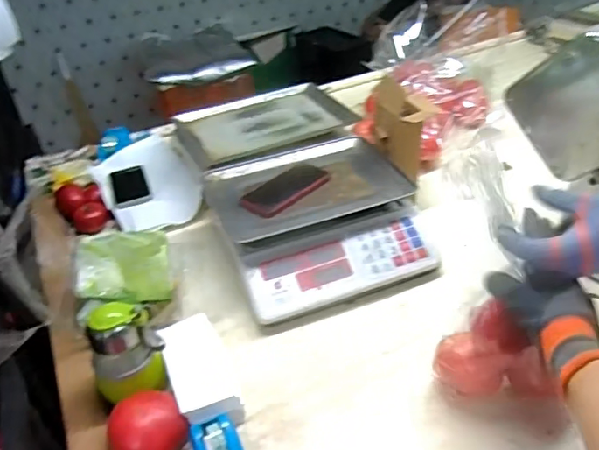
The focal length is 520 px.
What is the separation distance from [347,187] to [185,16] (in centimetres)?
206.1

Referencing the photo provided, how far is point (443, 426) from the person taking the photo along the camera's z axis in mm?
642

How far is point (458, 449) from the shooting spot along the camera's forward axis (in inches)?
24.31

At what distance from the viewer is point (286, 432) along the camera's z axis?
0.66 m

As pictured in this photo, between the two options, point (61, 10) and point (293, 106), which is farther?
point (61, 10)

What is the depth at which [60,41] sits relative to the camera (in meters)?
2.48

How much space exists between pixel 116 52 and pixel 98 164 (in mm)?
1649

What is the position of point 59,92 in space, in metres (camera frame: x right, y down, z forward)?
(-1.160, -0.641, 2.581)

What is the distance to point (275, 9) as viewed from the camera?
2747 mm

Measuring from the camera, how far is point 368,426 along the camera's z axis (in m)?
0.66

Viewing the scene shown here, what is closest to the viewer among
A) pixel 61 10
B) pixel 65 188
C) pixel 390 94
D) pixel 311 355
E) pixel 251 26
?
pixel 311 355

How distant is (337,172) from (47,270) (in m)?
0.51

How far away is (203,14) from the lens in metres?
2.63

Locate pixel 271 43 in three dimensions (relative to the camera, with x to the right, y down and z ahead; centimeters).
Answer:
(-14.9, -97.4, 281.7)

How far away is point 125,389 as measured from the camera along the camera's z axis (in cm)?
67.3

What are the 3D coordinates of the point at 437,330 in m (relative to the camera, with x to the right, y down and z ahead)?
(0.199, 0.152, 0.745)

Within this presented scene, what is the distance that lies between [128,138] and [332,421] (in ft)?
2.86

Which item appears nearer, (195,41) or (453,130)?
(453,130)

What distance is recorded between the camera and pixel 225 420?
0.61 m

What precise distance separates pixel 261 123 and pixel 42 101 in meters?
1.90

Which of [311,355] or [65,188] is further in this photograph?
[65,188]

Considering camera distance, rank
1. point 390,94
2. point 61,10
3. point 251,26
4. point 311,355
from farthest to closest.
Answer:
point 251,26 > point 61,10 > point 390,94 > point 311,355

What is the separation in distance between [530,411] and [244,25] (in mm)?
2510
